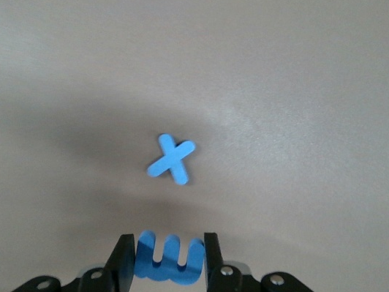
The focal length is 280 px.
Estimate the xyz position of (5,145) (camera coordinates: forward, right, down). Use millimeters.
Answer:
(199, -136, 0)

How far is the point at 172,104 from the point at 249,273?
0.436 feet

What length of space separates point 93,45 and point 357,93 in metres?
0.193

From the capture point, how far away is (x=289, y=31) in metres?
0.203

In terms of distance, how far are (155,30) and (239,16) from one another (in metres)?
0.061

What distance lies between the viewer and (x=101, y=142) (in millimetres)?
202

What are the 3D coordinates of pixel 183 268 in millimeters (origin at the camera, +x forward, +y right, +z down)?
(154, -6, 67)

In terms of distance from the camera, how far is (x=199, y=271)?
0.151 m

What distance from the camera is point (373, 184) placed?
21.1 cm

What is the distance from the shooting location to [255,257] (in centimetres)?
21.1

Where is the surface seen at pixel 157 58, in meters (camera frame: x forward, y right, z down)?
(0.200, -0.027, -0.062)

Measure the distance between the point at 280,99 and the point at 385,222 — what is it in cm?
12.2

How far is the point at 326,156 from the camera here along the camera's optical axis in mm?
209

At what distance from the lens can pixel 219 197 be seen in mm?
208

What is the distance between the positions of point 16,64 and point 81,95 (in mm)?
51

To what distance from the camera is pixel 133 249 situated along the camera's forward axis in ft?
0.496

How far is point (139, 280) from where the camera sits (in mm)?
208

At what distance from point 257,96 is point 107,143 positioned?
11.3 cm
